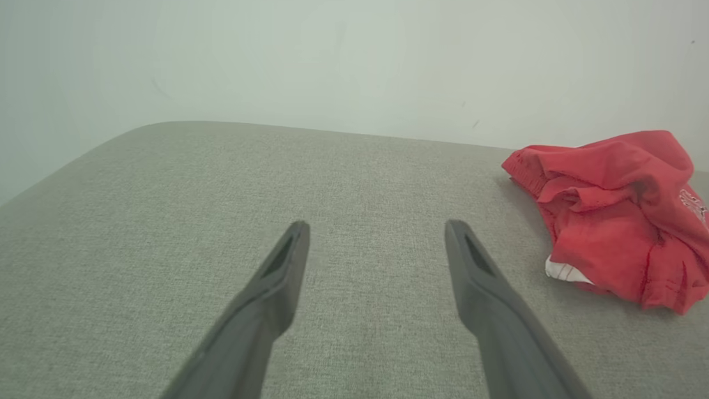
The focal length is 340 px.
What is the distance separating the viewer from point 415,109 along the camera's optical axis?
0.643 meters

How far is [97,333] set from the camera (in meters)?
0.209

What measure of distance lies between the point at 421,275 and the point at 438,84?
1.527 feet

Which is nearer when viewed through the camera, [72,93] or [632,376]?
[632,376]

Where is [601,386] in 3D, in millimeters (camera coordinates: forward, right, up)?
(194, 158, -119)

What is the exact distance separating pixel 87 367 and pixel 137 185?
0.200 m

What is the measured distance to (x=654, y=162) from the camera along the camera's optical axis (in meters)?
0.234

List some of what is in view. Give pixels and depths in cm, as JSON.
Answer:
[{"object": "garment", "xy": [623, 228], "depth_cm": 23.7}]

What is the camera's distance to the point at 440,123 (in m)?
0.654

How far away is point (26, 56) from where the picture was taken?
1.955 feet

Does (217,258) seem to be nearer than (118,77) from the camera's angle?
Yes

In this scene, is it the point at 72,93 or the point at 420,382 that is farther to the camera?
the point at 72,93

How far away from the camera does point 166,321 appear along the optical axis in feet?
0.715

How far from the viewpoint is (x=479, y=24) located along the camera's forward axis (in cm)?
57.4

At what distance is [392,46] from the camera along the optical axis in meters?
0.593

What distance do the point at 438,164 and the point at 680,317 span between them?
0.273 m

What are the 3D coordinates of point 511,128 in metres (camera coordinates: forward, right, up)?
(0.658, 0.310, 0.140)

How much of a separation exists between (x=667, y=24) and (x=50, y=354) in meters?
0.922
